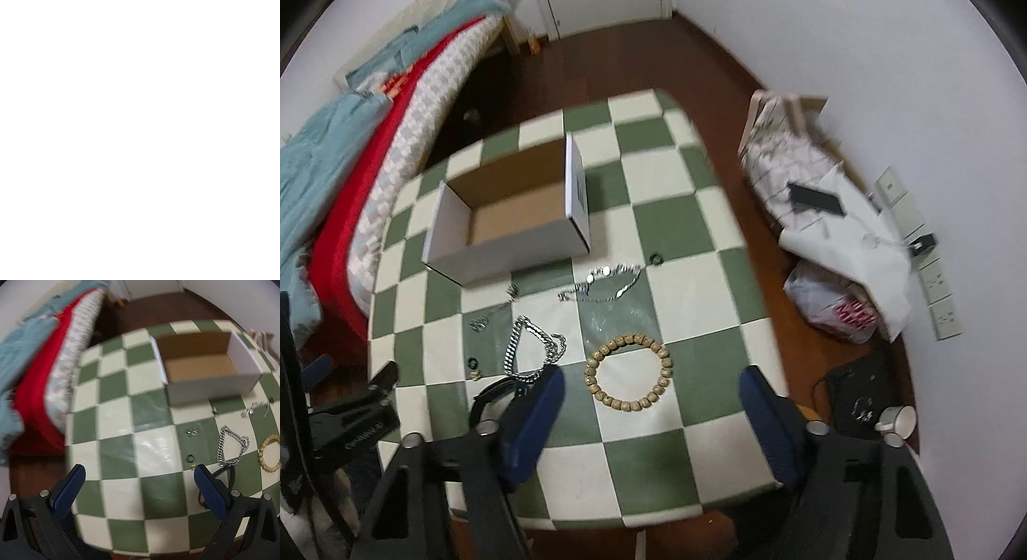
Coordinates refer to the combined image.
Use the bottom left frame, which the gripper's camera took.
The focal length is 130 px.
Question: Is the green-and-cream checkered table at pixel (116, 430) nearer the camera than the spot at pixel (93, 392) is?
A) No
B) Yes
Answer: B) Yes

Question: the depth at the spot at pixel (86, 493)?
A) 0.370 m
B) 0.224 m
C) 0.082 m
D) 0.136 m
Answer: B) 0.224 m

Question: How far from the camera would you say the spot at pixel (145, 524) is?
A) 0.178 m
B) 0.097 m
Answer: A) 0.178 m

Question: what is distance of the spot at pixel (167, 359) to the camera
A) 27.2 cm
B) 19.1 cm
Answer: A) 27.2 cm

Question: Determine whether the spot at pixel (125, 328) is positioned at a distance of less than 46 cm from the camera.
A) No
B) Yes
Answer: A) No

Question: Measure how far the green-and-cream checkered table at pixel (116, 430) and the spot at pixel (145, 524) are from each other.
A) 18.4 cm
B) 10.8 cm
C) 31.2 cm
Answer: A) 18.4 cm

